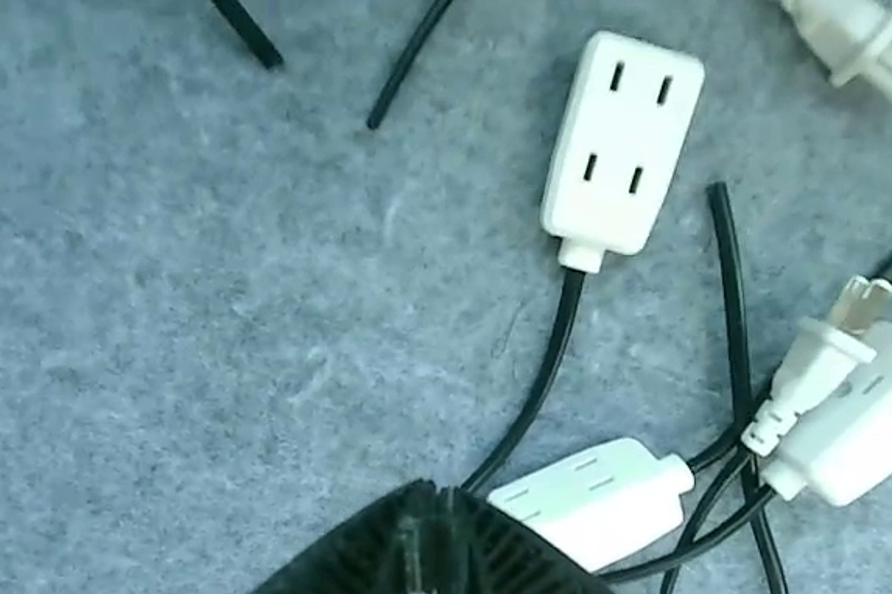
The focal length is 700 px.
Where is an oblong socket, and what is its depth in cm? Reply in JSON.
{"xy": [590, 498], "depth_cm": 20.8}
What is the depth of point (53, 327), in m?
0.200
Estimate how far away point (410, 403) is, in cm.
20.7
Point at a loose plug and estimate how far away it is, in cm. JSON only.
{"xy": [800, 387], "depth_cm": 20.7}
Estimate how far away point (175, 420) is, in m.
0.207
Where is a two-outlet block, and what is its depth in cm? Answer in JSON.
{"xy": [621, 140], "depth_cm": 19.1}
